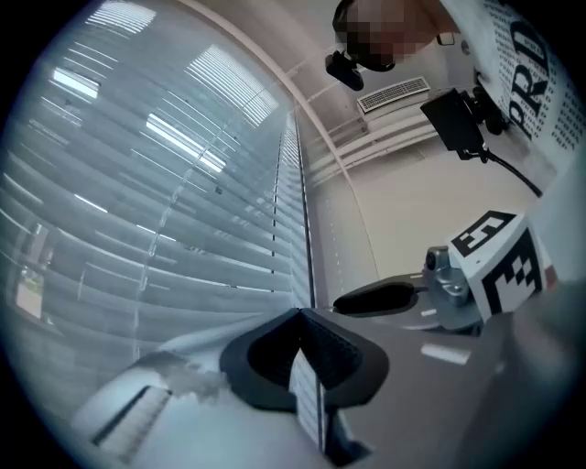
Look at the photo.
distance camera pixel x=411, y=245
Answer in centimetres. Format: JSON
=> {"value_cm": 118.7}
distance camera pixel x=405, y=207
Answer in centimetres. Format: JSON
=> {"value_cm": 135.5}
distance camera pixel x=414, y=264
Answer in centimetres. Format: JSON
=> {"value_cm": 110.7}
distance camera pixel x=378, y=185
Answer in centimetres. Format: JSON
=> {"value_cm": 165.4}
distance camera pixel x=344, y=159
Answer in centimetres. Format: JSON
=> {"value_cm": 162.6}
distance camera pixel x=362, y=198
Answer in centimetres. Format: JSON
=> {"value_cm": 173.2}
